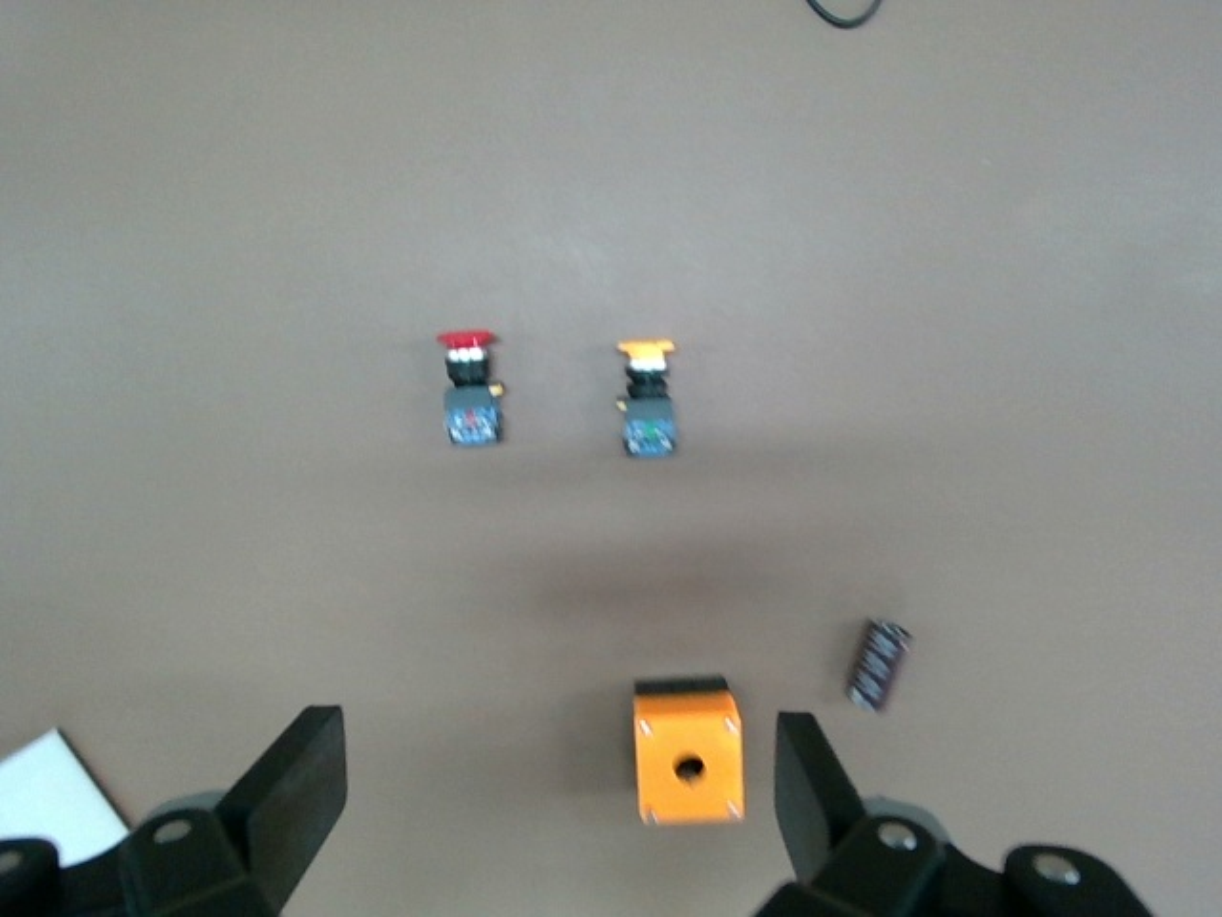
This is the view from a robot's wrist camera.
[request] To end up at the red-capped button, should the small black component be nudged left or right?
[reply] Left.
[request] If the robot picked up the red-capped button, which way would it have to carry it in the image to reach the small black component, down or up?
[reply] Down.
